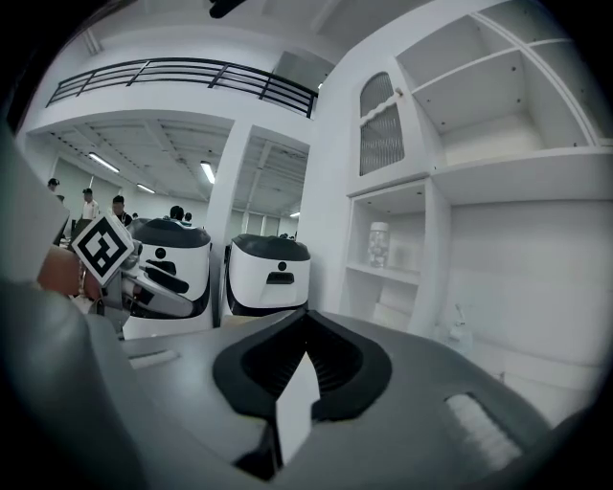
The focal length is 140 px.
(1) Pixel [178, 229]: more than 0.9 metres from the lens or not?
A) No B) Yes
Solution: A
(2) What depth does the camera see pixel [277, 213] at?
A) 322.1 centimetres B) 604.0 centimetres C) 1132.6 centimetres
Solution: B
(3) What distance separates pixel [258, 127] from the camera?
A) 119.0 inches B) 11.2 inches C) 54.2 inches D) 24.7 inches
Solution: C
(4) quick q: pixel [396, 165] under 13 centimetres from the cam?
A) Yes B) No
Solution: B
